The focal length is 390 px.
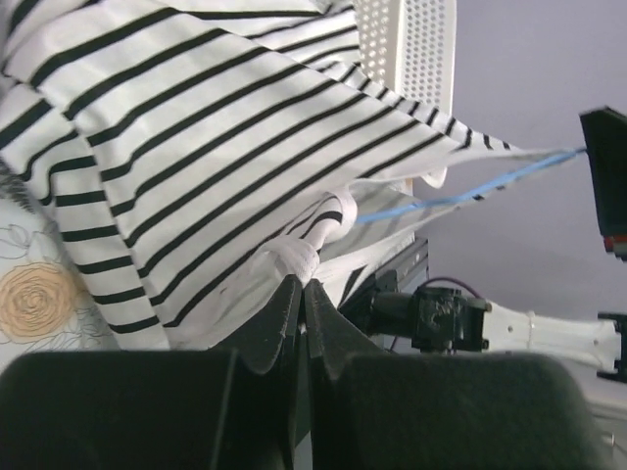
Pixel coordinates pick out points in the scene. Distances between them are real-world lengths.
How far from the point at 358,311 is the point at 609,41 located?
21.85 inches

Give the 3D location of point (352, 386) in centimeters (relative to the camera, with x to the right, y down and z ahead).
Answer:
(0.4, 1.2, 3.2)

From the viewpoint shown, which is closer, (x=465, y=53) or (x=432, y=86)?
(x=432, y=86)

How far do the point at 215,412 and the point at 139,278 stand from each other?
202mm

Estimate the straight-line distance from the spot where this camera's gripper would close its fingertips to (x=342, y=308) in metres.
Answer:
0.353

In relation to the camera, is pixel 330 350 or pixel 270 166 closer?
pixel 330 350

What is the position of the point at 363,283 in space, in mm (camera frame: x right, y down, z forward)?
(83, 64, 548)

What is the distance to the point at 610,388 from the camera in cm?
65.2

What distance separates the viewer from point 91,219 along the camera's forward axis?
0.645 ft

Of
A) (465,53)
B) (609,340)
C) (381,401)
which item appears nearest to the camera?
(381,401)

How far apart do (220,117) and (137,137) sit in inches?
2.07

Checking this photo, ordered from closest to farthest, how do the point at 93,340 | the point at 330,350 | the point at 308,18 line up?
the point at 330,350
the point at 93,340
the point at 308,18

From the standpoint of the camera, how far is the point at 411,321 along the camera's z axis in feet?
1.651

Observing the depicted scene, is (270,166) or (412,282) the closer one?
(270,166)

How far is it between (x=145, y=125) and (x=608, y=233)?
297mm

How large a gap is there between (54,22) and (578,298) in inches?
31.36

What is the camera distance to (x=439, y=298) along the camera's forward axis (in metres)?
0.478

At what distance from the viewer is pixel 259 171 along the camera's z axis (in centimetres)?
25.2

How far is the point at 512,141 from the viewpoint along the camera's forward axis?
66.2 centimetres

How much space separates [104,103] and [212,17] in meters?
0.122

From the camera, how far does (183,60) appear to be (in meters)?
0.211

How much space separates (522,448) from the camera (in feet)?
0.094

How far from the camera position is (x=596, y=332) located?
1.583ft

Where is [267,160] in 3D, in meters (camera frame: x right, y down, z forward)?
(-0.025, -0.052, 0.254)

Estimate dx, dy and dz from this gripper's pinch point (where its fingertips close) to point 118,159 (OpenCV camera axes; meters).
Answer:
(-0.094, -0.058, 0.044)

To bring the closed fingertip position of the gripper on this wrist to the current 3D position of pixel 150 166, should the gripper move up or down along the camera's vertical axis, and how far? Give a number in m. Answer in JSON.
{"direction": "up", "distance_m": 0.058}

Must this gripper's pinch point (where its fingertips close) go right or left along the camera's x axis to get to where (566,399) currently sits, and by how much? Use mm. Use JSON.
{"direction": "right", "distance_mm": 22}
